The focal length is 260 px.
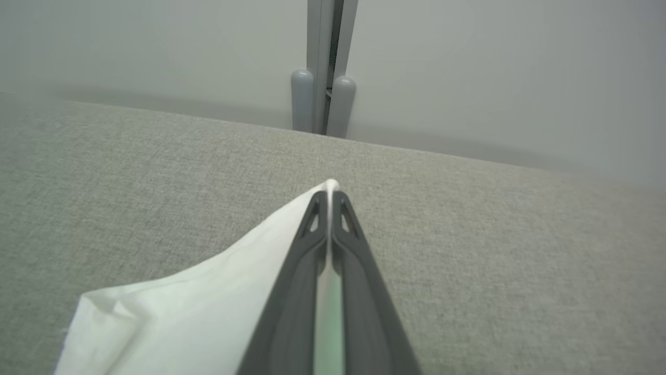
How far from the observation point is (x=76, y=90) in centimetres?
50.1

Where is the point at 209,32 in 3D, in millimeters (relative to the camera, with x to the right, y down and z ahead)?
(-179, -221, 364)

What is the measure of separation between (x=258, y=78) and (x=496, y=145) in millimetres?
435

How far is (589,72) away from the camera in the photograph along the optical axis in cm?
33.1

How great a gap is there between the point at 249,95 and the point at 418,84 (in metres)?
0.28

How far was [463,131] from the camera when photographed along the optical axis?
1.485 feet

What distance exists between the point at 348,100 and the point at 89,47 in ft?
1.49

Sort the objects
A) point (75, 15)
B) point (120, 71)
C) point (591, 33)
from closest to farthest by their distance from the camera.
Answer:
point (591, 33)
point (75, 15)
point (120, 71)

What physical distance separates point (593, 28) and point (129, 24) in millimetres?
633

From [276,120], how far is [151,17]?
0.24 meters

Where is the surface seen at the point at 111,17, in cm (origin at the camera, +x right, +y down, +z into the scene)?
(-33.4, -25.1, 36.3)

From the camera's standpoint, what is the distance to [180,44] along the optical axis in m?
0.39

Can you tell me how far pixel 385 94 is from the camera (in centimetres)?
41.6

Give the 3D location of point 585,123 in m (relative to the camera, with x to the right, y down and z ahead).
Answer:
(0.402, -0.097, 0.390)

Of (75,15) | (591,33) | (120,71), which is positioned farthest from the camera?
(120,71)

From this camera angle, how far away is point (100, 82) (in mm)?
479

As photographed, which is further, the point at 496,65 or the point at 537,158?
the point at 537,158

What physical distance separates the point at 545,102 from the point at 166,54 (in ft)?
1.97

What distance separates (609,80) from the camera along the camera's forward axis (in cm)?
33.2

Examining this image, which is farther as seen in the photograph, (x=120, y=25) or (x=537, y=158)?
(x=537, y=158)

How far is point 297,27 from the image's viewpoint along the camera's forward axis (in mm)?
344

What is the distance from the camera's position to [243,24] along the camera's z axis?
34.9 cm

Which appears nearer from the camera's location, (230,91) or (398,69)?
(398,69)
